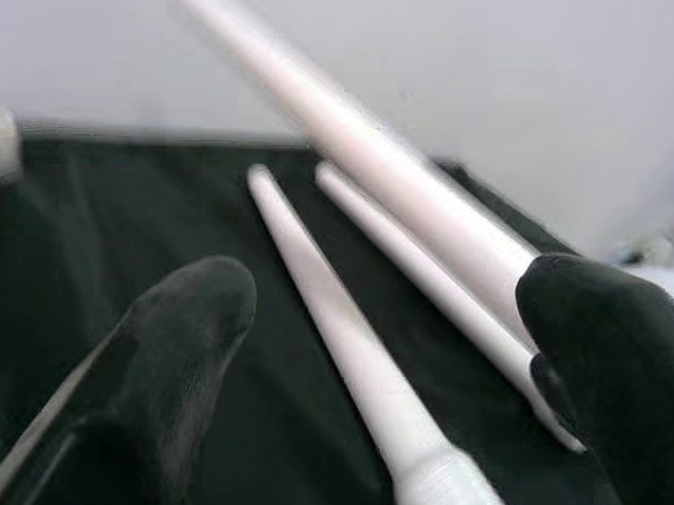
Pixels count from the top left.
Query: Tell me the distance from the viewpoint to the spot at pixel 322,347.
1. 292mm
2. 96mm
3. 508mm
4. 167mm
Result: 1. 292mm
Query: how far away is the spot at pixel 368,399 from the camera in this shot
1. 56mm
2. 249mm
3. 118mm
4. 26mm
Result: 2. 249mm
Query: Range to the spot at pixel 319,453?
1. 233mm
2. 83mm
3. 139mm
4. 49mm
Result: 1. 233mm
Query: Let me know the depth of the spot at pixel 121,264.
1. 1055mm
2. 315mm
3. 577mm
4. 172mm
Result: 2. 315mm
